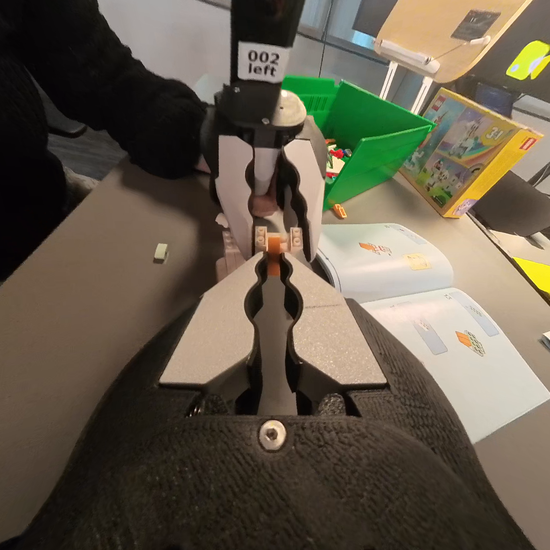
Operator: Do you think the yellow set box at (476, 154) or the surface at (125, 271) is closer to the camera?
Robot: Looks like the surface at (125, 271).
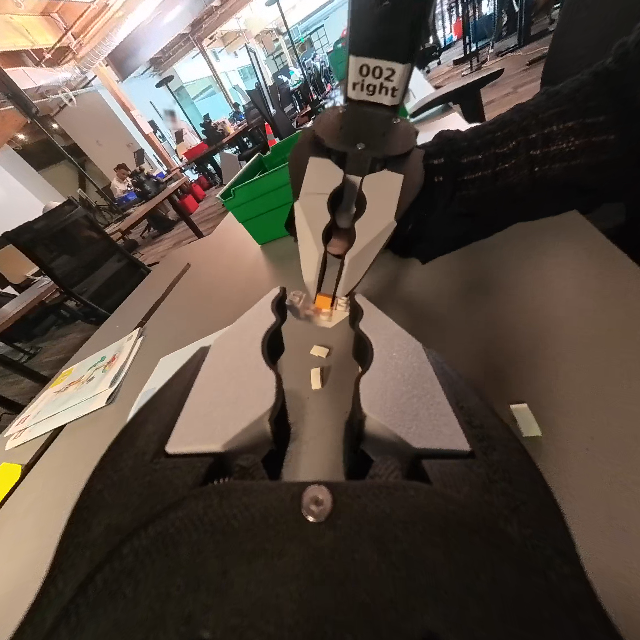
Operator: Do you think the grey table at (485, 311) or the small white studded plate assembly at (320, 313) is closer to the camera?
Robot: Looks like the small white studded plate assembly.
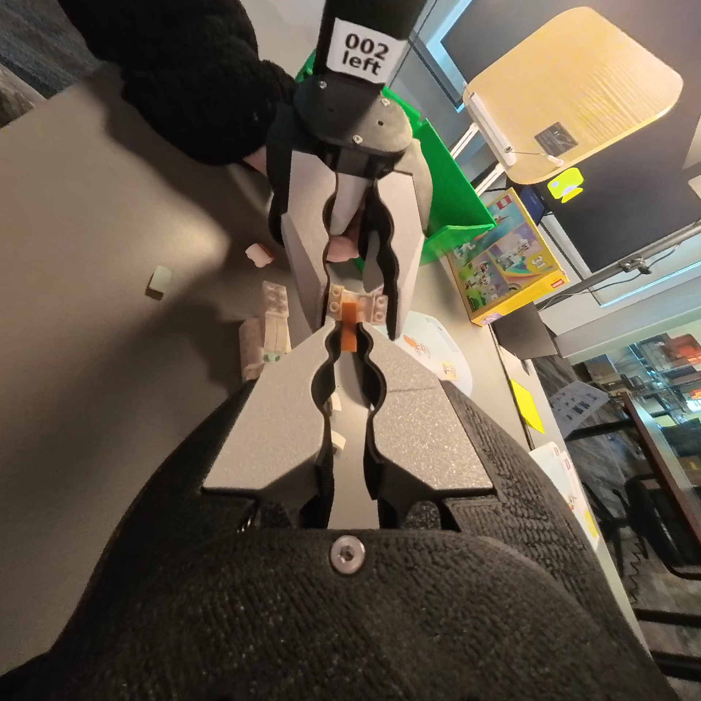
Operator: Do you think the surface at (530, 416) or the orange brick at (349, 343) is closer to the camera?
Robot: Looks like the orange brick at (349, 343).
